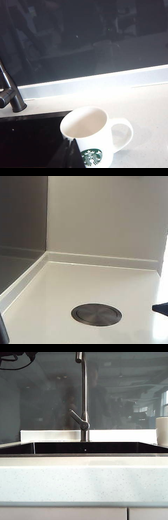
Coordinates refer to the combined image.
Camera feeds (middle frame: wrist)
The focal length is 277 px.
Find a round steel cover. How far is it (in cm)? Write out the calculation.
Position in the image: (96, 313)
Opposite edges: (71, 315), (121, 315)
Span in the image = 121 − 71 = 50 px
Real span ≈ 16.3 cm
Depth = focal length × real span / span in the image = 277 × 16.3 / 50 = 90.3 cm
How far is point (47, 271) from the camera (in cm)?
126.6
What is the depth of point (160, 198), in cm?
130.2
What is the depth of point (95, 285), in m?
1.143
